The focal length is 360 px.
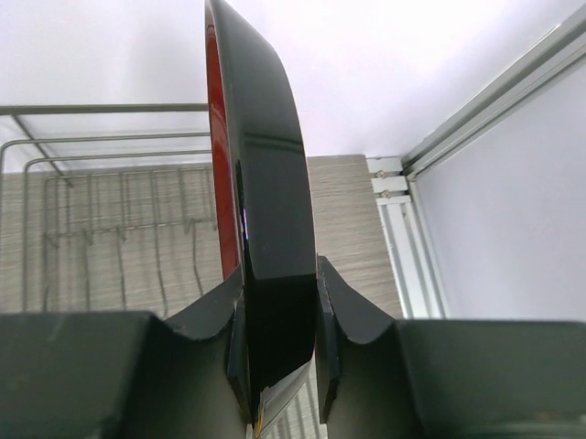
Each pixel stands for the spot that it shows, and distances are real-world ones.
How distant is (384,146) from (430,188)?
9.5cm

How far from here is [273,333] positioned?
102mm

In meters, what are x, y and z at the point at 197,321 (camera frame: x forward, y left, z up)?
(0.078, 0.021, -0.022)

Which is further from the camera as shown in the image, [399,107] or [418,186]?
[418,186]

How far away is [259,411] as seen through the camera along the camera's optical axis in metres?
0.103

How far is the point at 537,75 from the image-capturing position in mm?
330

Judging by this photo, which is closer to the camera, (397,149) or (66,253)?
(66,253)

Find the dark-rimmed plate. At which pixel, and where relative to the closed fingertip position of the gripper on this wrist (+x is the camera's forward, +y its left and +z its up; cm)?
(266, 165), offset (-4.7, 0.5, 3.3)

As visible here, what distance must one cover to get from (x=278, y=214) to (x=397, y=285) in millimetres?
393

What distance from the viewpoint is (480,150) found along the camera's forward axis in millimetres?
421

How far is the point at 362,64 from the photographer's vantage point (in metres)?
0.309

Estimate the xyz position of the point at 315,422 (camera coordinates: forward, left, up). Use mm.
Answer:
(374, -22, -215)

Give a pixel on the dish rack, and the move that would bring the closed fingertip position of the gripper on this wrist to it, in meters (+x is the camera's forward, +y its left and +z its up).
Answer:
(111, 230), offset (0.227, 0.191, 0.006)

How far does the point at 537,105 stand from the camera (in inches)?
13.75

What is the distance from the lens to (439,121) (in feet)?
1.442

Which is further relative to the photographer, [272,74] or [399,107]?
[399,107]

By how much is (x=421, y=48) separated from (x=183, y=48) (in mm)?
195

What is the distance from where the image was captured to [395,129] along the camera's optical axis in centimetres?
44.1

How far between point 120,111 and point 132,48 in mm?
75
